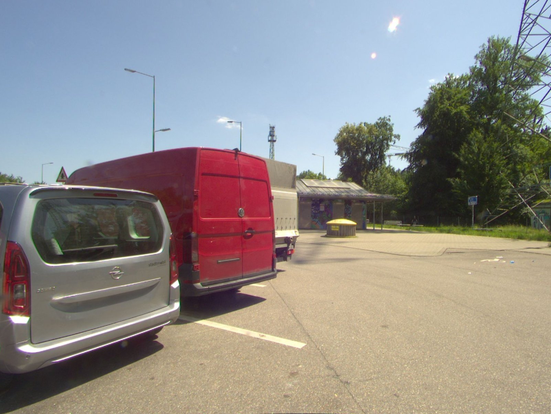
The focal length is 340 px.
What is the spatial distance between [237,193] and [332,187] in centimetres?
2568

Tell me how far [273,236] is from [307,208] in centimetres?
2304

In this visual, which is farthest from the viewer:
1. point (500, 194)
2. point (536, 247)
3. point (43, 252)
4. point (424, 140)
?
point (424, 140)

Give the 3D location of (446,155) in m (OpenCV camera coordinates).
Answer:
(25.01, -7.28, 48.00)

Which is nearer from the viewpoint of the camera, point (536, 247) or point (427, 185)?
point (536, 247)

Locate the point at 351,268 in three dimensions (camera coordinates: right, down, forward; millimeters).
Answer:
(2188, 1708, 9547)

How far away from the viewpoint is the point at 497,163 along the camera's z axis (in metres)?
28.7

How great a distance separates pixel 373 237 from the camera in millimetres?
21265

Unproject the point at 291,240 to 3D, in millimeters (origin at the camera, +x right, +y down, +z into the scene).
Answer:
(448, 868, 9107)

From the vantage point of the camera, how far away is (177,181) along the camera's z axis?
5250mm

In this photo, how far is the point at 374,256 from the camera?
41.0ft

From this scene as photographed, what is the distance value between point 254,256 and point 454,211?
4851 cm

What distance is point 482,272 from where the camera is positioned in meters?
8.71

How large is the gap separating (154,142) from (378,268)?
76.3 ft

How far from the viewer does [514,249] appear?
47.6 ft

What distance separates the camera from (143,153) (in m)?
5.95

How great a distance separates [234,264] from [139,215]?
1.95 m

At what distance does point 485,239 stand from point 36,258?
22984 millimetres

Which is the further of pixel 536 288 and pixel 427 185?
pixel 427 185

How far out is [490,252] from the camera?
1353 centimetres

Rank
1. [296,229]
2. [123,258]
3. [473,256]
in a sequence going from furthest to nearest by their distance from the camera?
[473,256] → [296,229] → [123,258]

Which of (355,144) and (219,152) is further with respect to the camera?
(355,144)

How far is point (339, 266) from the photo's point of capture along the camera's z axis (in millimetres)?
10020
